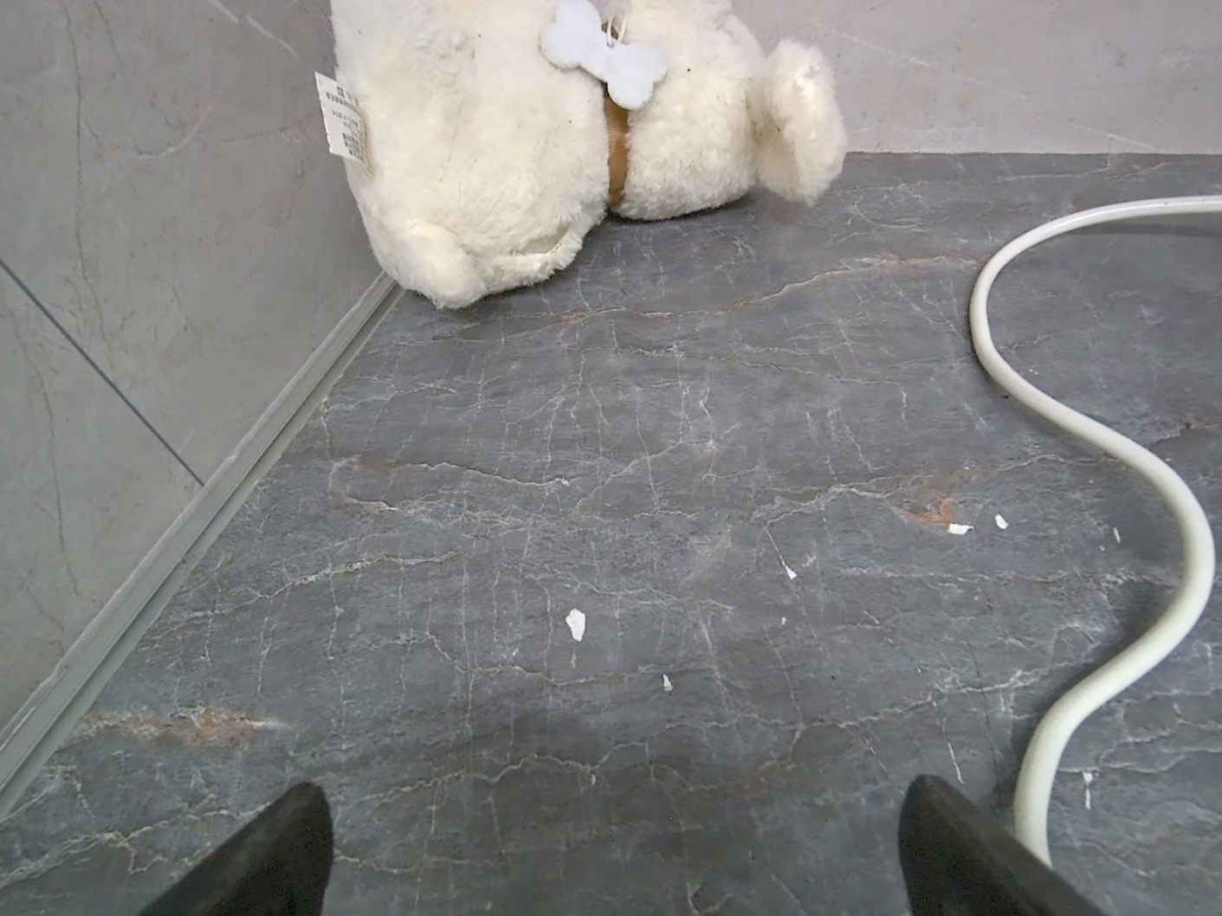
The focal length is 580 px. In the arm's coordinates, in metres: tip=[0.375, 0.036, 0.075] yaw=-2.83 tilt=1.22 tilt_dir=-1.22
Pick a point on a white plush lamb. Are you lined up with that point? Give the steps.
White plush lamb: pixel (509, 153)
Where the gripper would land if it went straight down: (638, 908)
Gap right in the image ≈ -0.041 m
Gap up in the image ≈ 0.237 m
Image right, in the arm's axes = (cos(yaw), sin(yaw)) = (cos(-2.83), sin(-2.83)) = (-0.952, -0.307)
Image up, in the arm's axes = (-sin(yaw), cos(yaw)) = (0.307, -0.952)
Move = gap right × image right + gap up × image up = -0.041 × (-0.952, -0.307) + 0.237 × (0.307, -0.952) = (0.112, -0.213) m
Goal = tip + move = (0.375, 0.036) + (0.112, -0.213) = (0.487, -0.177) m
Distance to move = √(0.112² + (-0.213)²) = 0.241 m
Lined up (within 0.02 m)? 0.241 ≥ 0.02, so no
